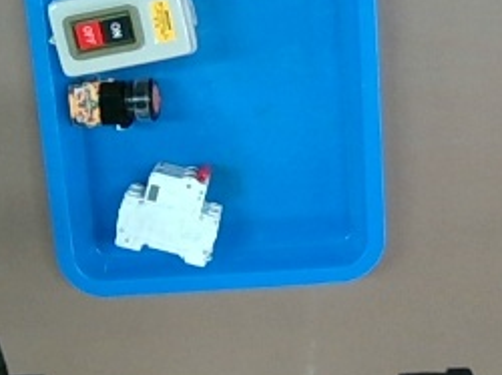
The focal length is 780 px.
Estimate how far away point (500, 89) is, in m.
0.624
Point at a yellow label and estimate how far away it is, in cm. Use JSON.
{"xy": [159, 11], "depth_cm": 56.3}
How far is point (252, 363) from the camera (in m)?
0.674
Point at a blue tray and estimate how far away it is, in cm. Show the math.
Pixel: (276, 97)
Edge pixels: (34, 87), (375, 65)
Size in pixels = √((375 - 34)² + (87 - 65)²) = 342 px
Physical size ≈ 26.3 cm
Depth = focal length · physical size / size in pixels = 780 · 26.3 / 342 = 60.0 cm
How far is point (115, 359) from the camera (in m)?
0.674
